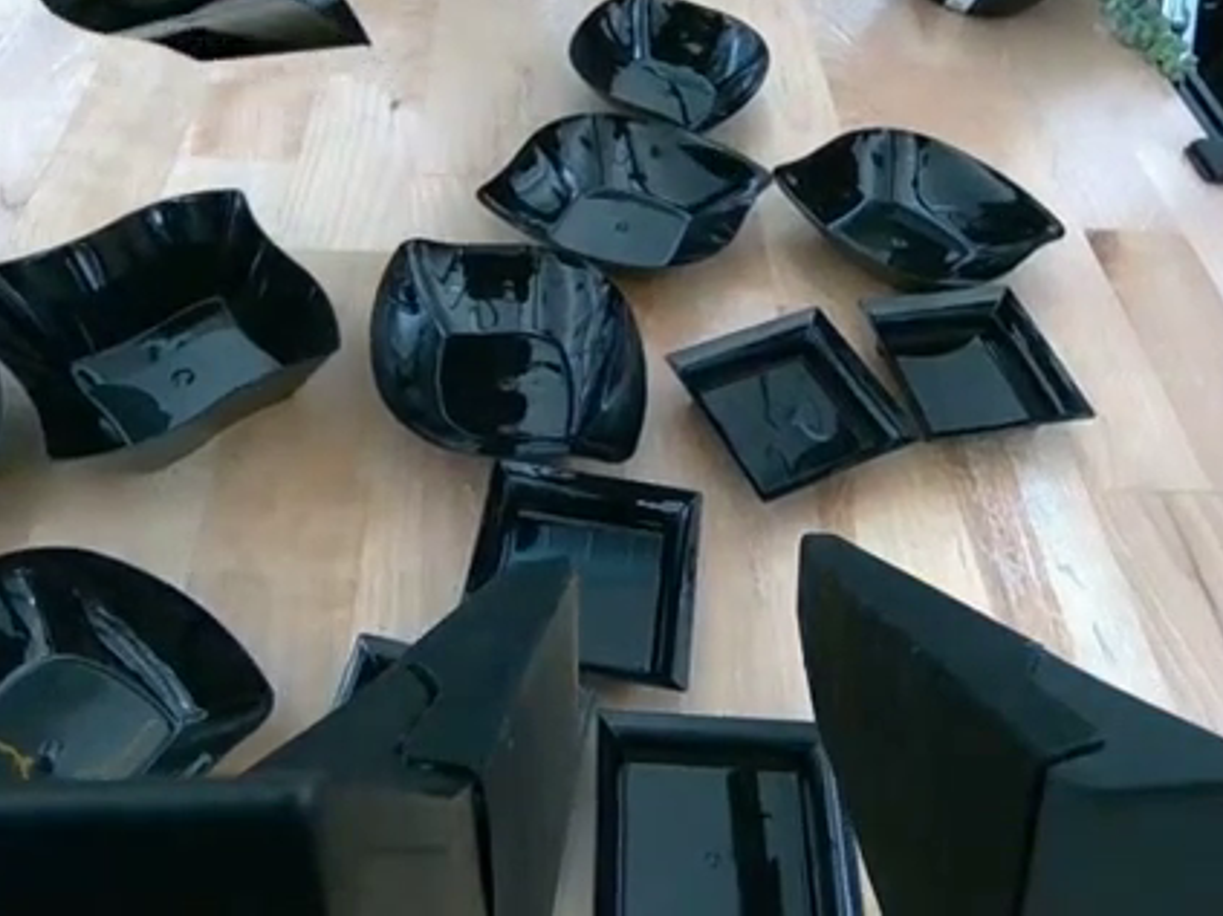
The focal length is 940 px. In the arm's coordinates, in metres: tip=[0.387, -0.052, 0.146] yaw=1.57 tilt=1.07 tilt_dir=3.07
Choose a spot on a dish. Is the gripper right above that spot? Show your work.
Dish: at (510, 371)
Going straight down, the gripper lands at: (568, 895)
Error right in the picture: about -0.022 m
Error up in the picture: about 0.144 m
Picture right, in the arm's axes = (cos(yaw), sin(yaw)) = (cos(1.57), sin(1.57)) = (0.001, 1.000)
Picture up, in the arm's axes = (-sin(yaw), cos(yaw)) = (-1.000, 0.001)
Move = error right * picture right + error up * picture up = -0.022 * (0.001, 1.000) + 0.144 * (-1.000, 0.001) = (-0.144, -0.022) m
New position = tip + move = (0.387, -0.052) + (-0.144, -0.022) = (0.243, -0.074) m
Distance to move = sqrt((-0.144)^2 + (-0.022)^2) = 0.146 m
Lined up (within 0.02 m)? 0.146 >= 0.02, so no
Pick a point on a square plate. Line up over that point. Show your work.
Square plate: at (978, 371)
Going straight down, the gripper lands at: (568, 895)
Error right in the picture: about 0.144 m
Error up in the picture: about 0.170 m
Picture right, in the arm's axes = (cos(yaw), sin(yaw)) = (cos(1.57), sin(1.57)) = (0.001, 1.000)
Picture up, in the arm's axes = (-sin(yaw), cos(yaw)) = (-1.000, 0.001)
Move = error right * picture right + error up * picture up = 0.144 * (0.001, 1.000) + 0.170 * (-1.000, 0.001) = (-0.170, 0.144) m
New position = tip + move = (0.387, -0.052) + (-0.170, 0.144) = (0.217, 0.092) m
Distance to move = sqrt((-0.170)^2 + 0.144^2) = 0.223 m
Already lined up (within 0.02 m)? 0.223 >= 0.02, so no
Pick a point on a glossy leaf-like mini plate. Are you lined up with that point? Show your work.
Glossy leaf-like mini plate: at (926, 218)
Going straight down, the gripper lands at: (568, 895)
Error right in the picture: about 0.137 m
Error up in the picture: about 0.239 m
Picture right, in the arm's axes = (cos(yaw), sin(yaw)) = (cos(1.57), sin(1.57)) = (0.001, 1.000)
Picture up, in the arm's axes = (-sin(yaw), cos(yaw)) = (-1.000, 0.001)
Move = error right * picture right + error up * picture up = 0.137 * (0.001, 1.000) + 0.239 * (-1.000, 0.001) = (-0.239, 0.137) m
New position = tip + move = (0.387, -0.052) + (-0.239, 0.137) = (0.148, 0.085) m
Distance to move = sqrt((-0.239)^2 + 0.137^2) = 0.275 m
Lined up (within 0.02 m)? 0.275 >= 0.02, so no
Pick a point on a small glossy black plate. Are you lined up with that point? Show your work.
Small glossy black plate: at (799, 408)
Going straight down, the gripper lands at: (568, 895)
Error right in the picture: about 0.075 m
Error up in the picture: about 0.147 m
Picture right, in the arm's axes = (cos(yaw), sin(yaw)) = (cos(1.57), sin(1.57)) = (0.001, 1.000)
Picture up, in the arm's axes = (-sin(yaw), cos(yaw)) = (-1.000, 0.001)
Move = error right * picture right + error up * picture up = 0.075 * (0.001, 1.000) + 0.147 * (-1.000, 0.001) = (-0.147, 0.075) m
New position = tip + move = (0.387, -0.052) + (-0.147, 0.075) = (0.240, 0.023) m
Distance to move = sqrt((-0.147)^2 + 0.075^2) = 0.165 m
Lined up (within 0.02 m)? 0.165 >= 0.02, so no
